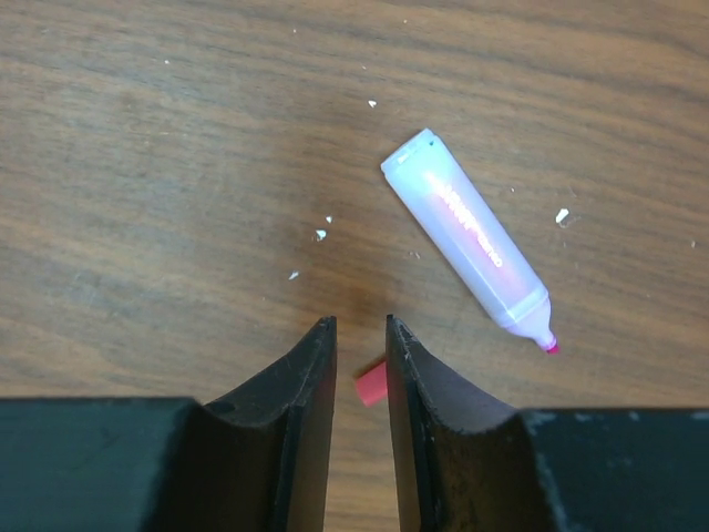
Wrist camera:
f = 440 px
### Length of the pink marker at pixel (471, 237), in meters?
0.100

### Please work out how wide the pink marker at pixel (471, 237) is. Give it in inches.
0.9

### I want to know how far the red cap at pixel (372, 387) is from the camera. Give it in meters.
0.181

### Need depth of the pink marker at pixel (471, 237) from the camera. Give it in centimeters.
15.8

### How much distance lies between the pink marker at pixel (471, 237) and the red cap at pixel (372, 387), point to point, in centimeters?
7.4

